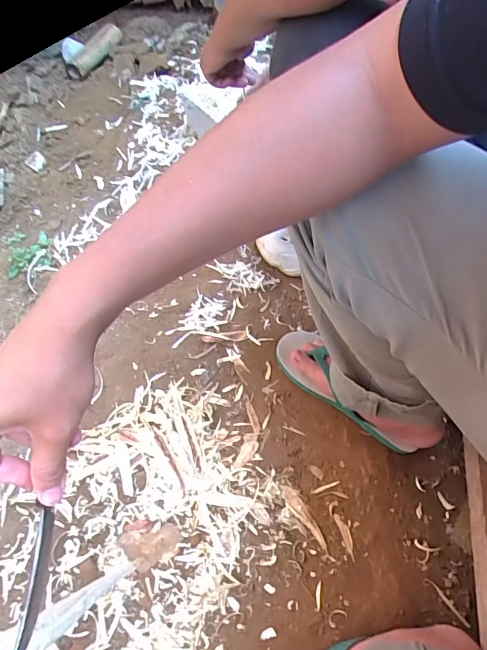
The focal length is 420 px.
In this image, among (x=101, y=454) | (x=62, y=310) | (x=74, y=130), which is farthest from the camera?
(x=74, y=130)

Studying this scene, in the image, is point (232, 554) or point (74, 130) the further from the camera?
point (74, 130)

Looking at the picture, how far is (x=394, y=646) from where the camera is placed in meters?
0.46

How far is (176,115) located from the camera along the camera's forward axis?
1.06 m

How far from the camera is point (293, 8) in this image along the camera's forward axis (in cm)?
42.7

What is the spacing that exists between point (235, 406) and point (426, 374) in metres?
0.32

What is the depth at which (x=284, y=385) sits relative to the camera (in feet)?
2.21

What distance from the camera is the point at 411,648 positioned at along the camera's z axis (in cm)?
44.9

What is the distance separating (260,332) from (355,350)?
241 mm

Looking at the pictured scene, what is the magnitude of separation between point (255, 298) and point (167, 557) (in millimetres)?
419

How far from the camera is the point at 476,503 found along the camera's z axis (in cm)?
57.1

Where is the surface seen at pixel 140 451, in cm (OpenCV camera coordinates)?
(-15.1, 18.6, 62.1)

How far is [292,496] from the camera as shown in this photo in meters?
0.60

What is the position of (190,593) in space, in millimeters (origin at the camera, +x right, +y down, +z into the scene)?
(-70, 353, 557)

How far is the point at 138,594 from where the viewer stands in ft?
1.86

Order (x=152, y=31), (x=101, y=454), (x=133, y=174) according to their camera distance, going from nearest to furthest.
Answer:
1. (x=101, y=454)
2. (x=133, y=174)
3. (x=152, y=31)

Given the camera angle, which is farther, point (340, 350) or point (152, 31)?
point (152, 31)

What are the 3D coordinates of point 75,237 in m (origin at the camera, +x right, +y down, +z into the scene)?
(-0.349, -0.181, 0.882)

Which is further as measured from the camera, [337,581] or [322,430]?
[322,430]

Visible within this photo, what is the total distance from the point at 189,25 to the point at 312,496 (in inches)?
66.43

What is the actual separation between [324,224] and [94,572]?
546 millimetres

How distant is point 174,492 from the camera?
0.60m

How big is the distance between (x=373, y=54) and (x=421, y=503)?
57.7 centimetres
